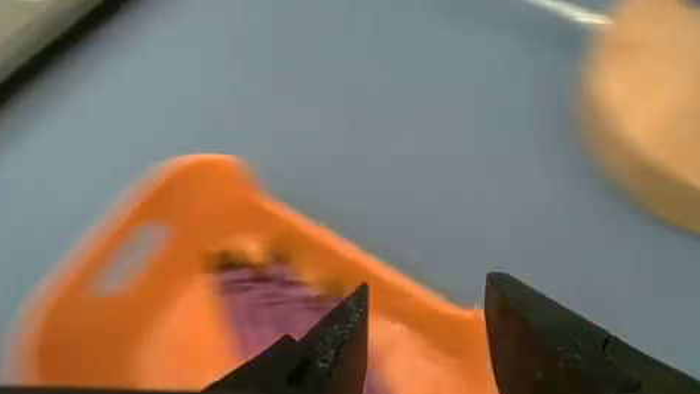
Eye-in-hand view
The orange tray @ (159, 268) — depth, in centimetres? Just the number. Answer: 20.2
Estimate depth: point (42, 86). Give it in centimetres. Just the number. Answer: 30.5
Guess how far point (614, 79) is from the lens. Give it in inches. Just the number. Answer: 8.4
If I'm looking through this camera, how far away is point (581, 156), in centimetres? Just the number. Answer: 23.4
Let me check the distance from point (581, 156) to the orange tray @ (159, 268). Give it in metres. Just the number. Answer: 0.203
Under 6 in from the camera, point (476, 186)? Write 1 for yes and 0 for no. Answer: 0
